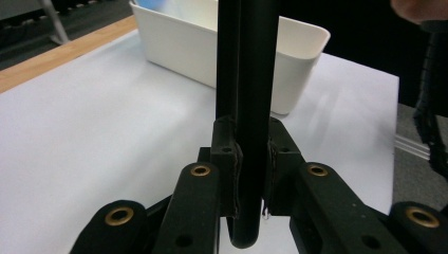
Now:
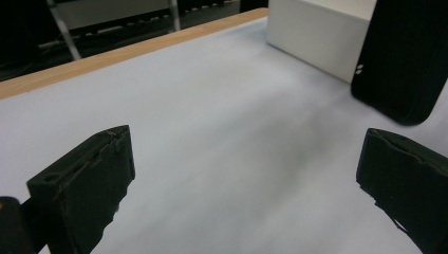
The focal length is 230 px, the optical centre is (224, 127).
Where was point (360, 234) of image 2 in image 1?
out of view
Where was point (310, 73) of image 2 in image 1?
[199, 92]
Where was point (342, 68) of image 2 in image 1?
hidden
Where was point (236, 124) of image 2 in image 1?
[115, 186]
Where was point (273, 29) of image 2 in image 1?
[149, 46]
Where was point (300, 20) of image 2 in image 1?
[174, 36]
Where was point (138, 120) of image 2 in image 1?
out of view
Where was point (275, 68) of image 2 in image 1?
[160, 93]
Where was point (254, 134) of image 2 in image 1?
[139, 196]
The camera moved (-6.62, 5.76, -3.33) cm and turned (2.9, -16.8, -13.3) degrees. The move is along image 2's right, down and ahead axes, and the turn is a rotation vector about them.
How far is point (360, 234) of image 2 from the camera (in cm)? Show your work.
In image 1: out of view, so can't triangulate
Depth: about 19.2 cm
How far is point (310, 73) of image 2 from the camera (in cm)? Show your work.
In image 1: (199, 92)
Lens distortion: small
With the camera's turn undone = (199, 92) rotated by (-2.9, 16.8, 13.3) degrees = (274, 106)
Shift in x = 274 - 310 = -36 px
Pixels from centre = 274 - 224 = 50 px
Depth = (focal length * move right - pixels from centre * move ahead) / shift = (230 * (-6.62) - 50 * (-3.33)) / (-36) = (-1522.6 - (-166.5)) / (-36) = -1356.1 / (-36) = 37.7 cm
